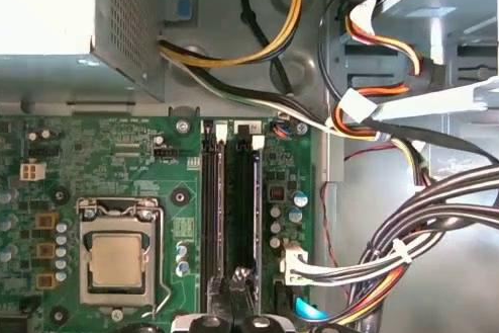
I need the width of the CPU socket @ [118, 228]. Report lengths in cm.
5 centimeters
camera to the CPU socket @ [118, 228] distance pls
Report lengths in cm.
24 centimeters
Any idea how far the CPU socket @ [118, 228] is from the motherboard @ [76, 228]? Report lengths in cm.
3 centimeters
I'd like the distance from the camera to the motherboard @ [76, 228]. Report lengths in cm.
25 centimeters
